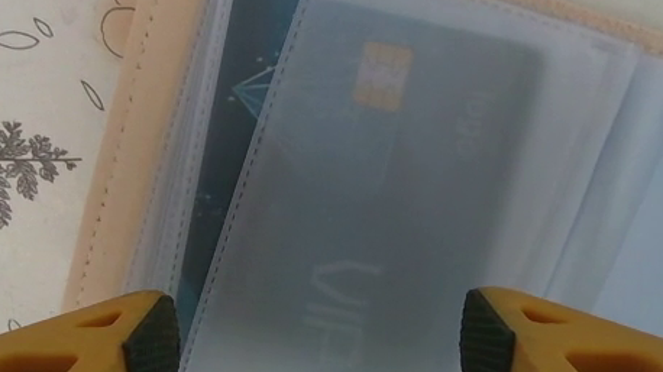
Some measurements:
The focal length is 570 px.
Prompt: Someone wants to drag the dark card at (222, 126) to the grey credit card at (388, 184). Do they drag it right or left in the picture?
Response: right

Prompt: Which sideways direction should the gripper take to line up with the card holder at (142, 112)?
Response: left

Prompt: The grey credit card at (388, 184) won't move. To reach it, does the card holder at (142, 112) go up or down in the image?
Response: down

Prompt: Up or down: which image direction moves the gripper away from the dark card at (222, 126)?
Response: down

